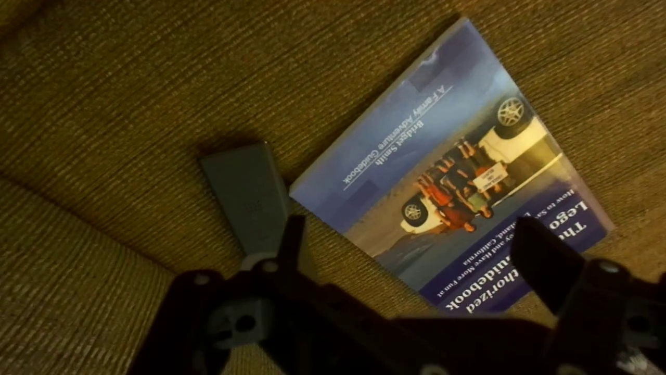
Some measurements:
Not the pixel distance, the real one: how far is point (373, 87) from the book @ (416, 172)? Give it in m.
Answer:
0.066 m
camera to the remote @ (245, 190) distance pls
Give it in m.
Answer:
0.242 m
What depth would a depth sensor at the camera report for point (373, 87)? Give it in m.
Answer:
0.239 m
If I'm looking through this camera, how far away is the book @ (416, 172)? Give it in m.
Answer:
0.264 m
Find the distance between point (212, 219) and the camera. Give it in m.
Answer:
0.265 m
Where along the depth axis is point (512, 292), counting from the camera? Give it in m.
Answer:
0.335 m
